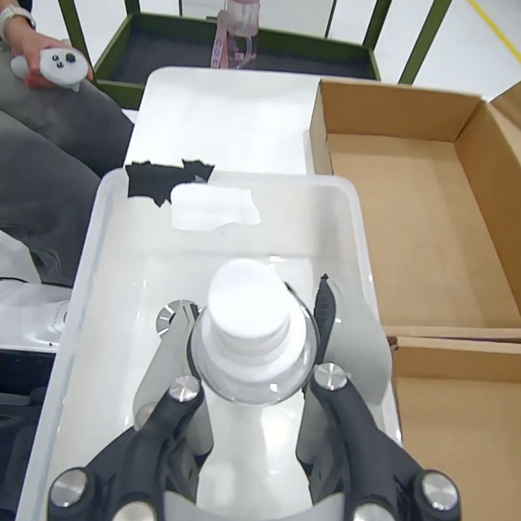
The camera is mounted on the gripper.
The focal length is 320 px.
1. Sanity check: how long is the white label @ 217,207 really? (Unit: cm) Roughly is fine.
7 cm.
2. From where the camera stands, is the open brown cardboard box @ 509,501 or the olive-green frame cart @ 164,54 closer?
The open brown cardboard box is nearer the lens.
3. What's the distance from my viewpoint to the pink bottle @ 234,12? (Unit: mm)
662 mm from the camera.
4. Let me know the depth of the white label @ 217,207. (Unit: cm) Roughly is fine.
Around 27 cm.
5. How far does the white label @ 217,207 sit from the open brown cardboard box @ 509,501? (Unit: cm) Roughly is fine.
I get 34 cm.
